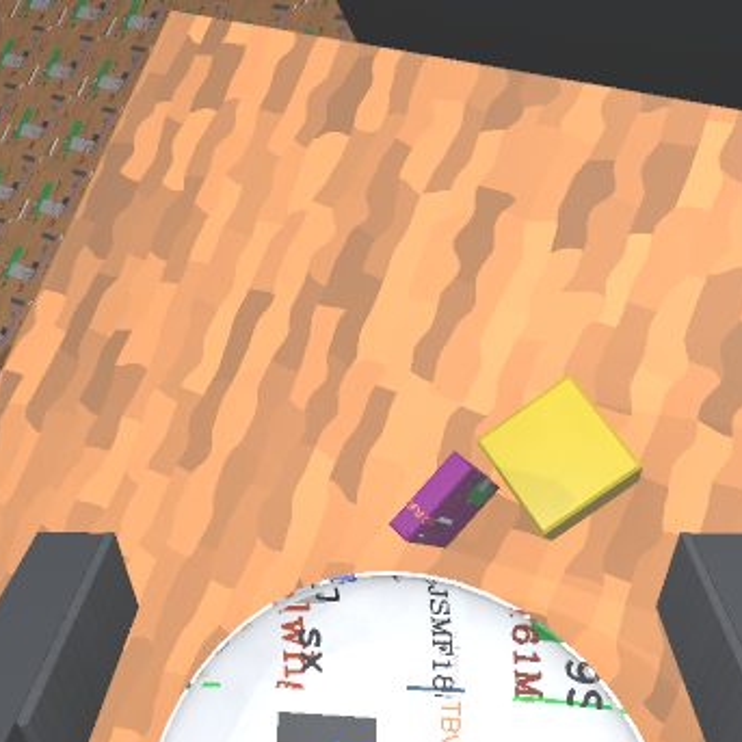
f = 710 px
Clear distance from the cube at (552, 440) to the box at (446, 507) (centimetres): 0.5
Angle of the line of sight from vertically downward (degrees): 25
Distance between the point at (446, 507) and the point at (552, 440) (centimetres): 4.9
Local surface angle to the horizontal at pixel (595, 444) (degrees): 0
